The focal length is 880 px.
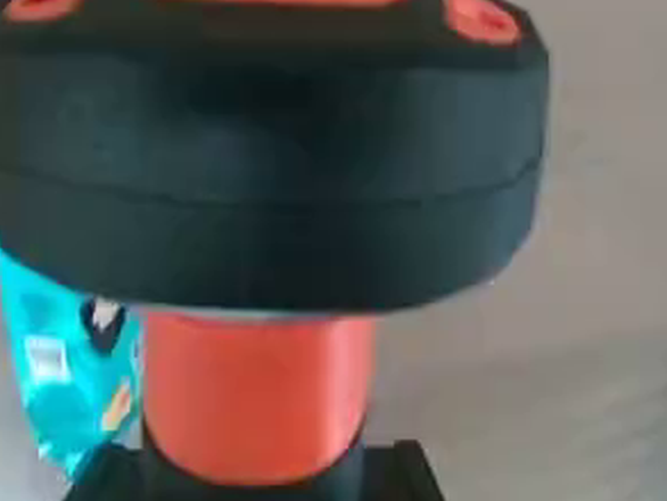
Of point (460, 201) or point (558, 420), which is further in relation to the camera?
point (558, 420)

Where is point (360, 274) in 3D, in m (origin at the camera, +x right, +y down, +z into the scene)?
(0.002, 0.002, 0.073)

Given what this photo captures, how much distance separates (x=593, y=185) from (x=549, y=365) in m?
0.083

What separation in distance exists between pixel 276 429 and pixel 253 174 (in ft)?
0.120

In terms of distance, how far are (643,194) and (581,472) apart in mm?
139

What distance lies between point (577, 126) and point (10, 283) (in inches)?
8.37

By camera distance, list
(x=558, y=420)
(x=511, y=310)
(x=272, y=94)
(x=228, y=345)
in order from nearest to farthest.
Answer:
(x=272, y=94) → (x=228, y=345) → (x=511, y=310) → (x=558, y=420)

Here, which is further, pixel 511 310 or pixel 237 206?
pixel 511 310

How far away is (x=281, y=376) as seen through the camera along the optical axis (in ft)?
0.304

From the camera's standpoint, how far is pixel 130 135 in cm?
6.9

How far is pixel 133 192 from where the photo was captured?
7.0 cm

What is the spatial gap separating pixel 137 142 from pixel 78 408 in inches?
9.56

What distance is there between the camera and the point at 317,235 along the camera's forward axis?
2.79 inches

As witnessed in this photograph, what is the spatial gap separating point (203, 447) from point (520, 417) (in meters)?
0.316

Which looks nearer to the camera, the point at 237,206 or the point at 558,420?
the point at 237,206

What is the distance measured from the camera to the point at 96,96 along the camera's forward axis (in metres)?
0.068

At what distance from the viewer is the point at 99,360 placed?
288 mm

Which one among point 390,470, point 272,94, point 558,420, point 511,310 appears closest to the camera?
point 272,94

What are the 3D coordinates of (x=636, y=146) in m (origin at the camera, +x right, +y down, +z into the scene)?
(0.119, -0.041, 0.346)

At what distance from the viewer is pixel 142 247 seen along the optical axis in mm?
72

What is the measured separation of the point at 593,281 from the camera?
0.369 meters

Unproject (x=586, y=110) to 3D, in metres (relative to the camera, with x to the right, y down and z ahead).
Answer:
(0.096, -0.054, 0.335)

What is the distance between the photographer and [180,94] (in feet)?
0.221
